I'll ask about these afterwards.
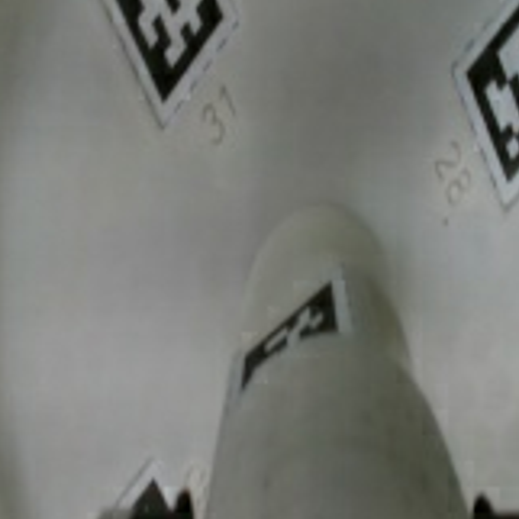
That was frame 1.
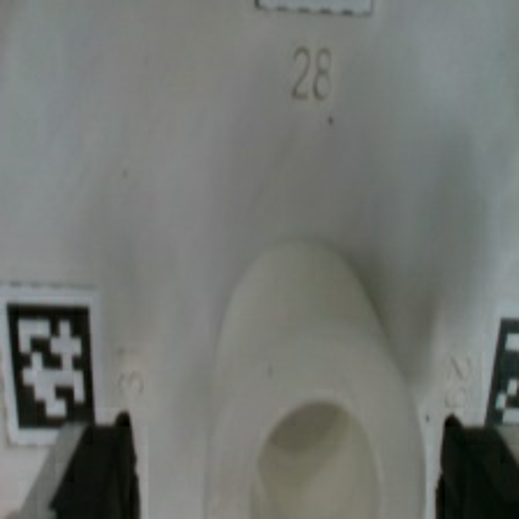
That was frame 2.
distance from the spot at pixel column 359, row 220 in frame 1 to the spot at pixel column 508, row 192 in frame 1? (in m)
0.037m
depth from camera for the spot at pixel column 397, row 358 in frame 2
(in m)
0.095m
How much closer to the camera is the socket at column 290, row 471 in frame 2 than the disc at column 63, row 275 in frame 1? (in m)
0.045m
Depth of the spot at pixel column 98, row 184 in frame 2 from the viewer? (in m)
0.085m
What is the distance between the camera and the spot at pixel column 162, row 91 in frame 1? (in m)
0.129m
